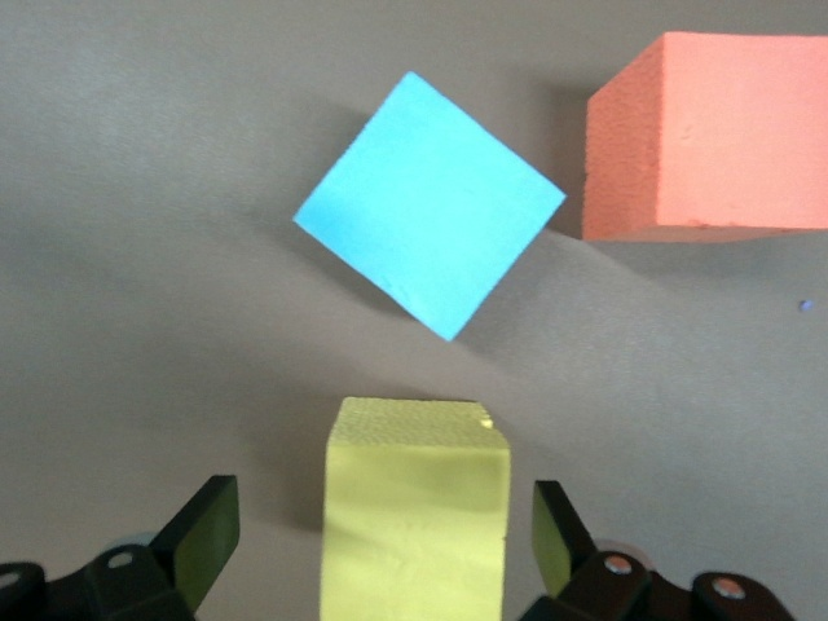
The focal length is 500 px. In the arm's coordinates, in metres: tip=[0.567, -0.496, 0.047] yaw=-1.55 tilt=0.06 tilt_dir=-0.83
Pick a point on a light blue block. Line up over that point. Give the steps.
Light blue block: pixel (430, 207)
Where the gripper would land: (386, 505)
Gap right in the picture ≈ 0.016 m
Gap up in the picture ≈ 0.096 m
Picture right, in the arm's axes = (cos(yaw), sin(yaw)) = (cos(-1.55), sin(-1.55)) = (0.021, -1.000)
Picture up, in the arm's axes = (-sin(yaw), cos(yaw)) = (1.000, 0.021)
Move = gap right * picture right + gap up * picture up = 0.016 * (0.021, -1.000) + 0.096 * (1.000, 0.021) = (0.096, -0.014) m
New position = tip + move = (0.567, -0.496) + (0.096, -0.014) = (0.663, -0.510) m
Distance to move = sqrt(0.096^2 + (-0.014)^2) = 0.097 m
Already lined up (within 0.02 m)? 0.097 >= 0.02, so no
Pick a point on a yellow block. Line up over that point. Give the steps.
Yellow block: pixel (418, 468)
Where the gripper would land: (386, 505)
Gap right in the picture ≈ 0.010 m
Gap up in the picture ≈ 0.017 m
Picture right, in the arm's axes = (cos(yaw), sin(yaw)) = (cos(-1.55), sin(-1.55)) = (0.021, -1.000)
Picture up, in the arm's axes = (-sin(yaw), cos(yaw)) = (1.000, 0.021)
Move = gap right * picture right + gap up * picture up = 0.010 * (0.021, -1.000) + 0.017 * (1.000, 0.021) = (0.017, -0.010) m
New position = tip + move = (0.567, -0.496) + (0.017, -0.010) = (0.584, -0.506) m
Distance to move = sqrt(0.017^2 + (-0.010)^2) = 0.01972 m
Already lined up (within 0.02 m)? 0.01972 < 0.02, so yes
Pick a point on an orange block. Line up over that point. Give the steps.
Orange block: pixel (708, 132)
Where the gripper would land: (386, 505)
Gap right in the picture ≈ 0.102 m
Gap up in the picture ≈ 0.117 m
Picture right, in the arm's axes = (cos(yaw), sin(yaw)) = (cos(-1.55), sin(-1.55)) = (0.021, -1.000)
Picture up, in the arm's axes = (-sin(yaw), cos(yaw)) = (1.000, 0.021)
Move = gap right * picture right + gap up * picture up = 0.102 * (0.021, -1.000) + 0.117 * (1.000, 0.021) = (0.119, -0.100) m
New position = tip + move = (0.567, -0.496) + (0.119, -0.100) = (0.686, -0.596) m
Distance to move = sqrt(0.119^2 + (-0.100)^2) = 0.155 m
Already lined up (within 0.02 m)? 0.155 >= 0.02, so no
